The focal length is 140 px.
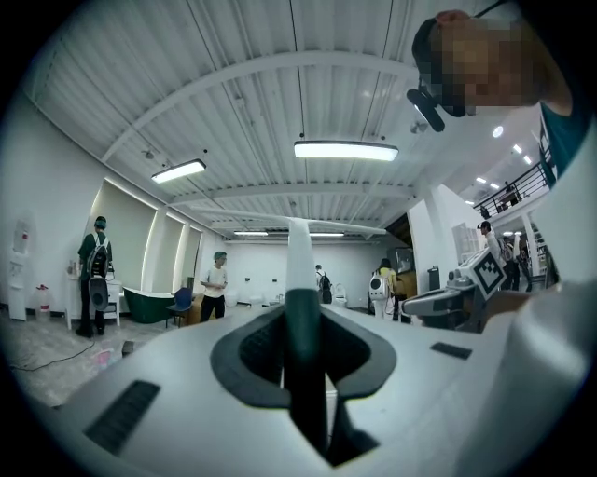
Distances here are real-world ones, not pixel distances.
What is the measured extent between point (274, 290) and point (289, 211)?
9.539 ft

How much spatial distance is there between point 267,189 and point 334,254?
3.601 metres

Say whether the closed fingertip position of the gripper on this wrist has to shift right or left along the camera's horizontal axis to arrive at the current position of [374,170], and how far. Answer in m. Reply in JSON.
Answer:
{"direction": "right", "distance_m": 1.233}

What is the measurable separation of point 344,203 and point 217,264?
2.941 metres

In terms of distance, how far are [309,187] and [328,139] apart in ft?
3.083

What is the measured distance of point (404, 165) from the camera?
1.809m

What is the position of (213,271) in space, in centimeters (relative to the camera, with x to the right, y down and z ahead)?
(-147.9, 58.1, 220.3)

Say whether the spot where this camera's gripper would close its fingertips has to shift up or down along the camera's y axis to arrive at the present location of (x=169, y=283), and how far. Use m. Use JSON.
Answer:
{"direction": "down", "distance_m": 1.198}

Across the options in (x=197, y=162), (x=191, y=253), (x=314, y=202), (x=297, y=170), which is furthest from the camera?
(x=191, y=253)

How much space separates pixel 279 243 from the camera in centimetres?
508.1

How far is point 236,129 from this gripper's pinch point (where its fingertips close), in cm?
201.6

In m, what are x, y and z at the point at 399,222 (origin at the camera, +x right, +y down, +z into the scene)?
(2.990, -0.475, 3.648)

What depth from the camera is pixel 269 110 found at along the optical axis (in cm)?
117.9

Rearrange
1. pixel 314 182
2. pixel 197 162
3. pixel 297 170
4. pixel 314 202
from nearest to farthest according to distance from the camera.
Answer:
pixel 197 162 → pixel 297 170 → pixel 314 182 → pixel 314 202

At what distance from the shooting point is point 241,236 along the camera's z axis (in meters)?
5.145

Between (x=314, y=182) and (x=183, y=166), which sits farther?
(x=314, y=182)

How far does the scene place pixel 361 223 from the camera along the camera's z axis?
13.031 ft

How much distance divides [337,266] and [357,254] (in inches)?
35.76

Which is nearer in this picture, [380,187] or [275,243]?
[380,187]

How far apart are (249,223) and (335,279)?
11.758 ft

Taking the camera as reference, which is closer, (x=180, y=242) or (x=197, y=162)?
(x=197, y=162)

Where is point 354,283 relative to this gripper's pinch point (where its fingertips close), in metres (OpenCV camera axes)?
(2.036, 1.630, 4.769)

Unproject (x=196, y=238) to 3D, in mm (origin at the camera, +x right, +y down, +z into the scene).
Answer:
(-3413, 26, 4132)

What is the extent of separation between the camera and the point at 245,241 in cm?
507.3

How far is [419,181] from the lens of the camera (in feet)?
6.623

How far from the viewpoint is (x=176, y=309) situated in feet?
6.663

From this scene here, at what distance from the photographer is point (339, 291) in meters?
4.886
